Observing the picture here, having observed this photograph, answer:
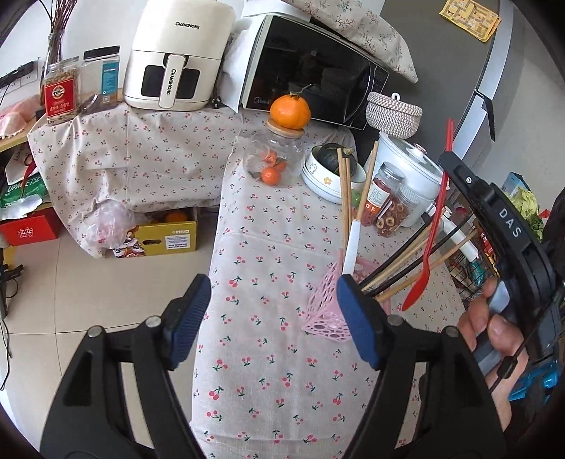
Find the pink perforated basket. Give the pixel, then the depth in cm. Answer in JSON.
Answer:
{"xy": [326, 311], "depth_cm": 22.1}

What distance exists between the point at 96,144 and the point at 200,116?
258 mm

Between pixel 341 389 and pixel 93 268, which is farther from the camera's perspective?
pixel 93 268

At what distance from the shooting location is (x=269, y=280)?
1.005 ft

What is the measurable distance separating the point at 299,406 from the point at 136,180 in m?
0.549

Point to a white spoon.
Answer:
(351, 247)

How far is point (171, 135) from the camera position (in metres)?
0.445

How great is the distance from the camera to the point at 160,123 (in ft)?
1.350

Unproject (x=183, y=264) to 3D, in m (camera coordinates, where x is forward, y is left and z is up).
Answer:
(0.613, 0.272, -0.130)

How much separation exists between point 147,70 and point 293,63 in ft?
1.089

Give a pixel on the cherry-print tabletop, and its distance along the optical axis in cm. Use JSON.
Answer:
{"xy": [275, 268], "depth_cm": 32.3}

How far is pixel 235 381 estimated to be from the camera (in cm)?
19.3

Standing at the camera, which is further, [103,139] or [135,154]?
[135,154]

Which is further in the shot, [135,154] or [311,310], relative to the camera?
[135,154]

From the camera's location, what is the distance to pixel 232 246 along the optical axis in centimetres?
33.1

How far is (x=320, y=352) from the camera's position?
0.246 metres

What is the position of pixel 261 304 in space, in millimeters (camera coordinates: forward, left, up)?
(276, 15, -111)

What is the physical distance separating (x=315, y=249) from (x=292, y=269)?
2.68 inches

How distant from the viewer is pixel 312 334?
26.5cm

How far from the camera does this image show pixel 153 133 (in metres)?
0.415
